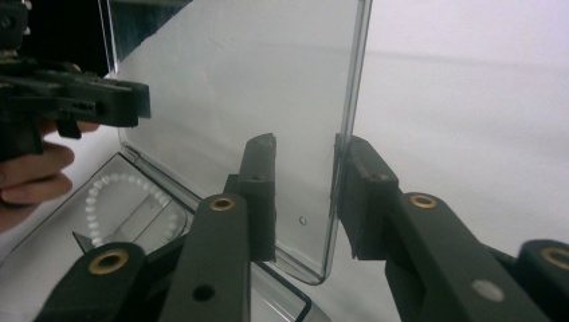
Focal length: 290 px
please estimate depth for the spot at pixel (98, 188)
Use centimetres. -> about 20.0 centimeters
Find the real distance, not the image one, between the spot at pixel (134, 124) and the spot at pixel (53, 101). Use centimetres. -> about 4.4 centimeters
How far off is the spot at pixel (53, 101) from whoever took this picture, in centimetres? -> about 16.5 centimeters
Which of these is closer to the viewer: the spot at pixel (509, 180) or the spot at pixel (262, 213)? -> the spot at pixel (262, 213)
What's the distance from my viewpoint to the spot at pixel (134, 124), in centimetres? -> about 18.1 centimeters
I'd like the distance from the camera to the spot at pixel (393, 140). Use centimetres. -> about 17.7 centimeters
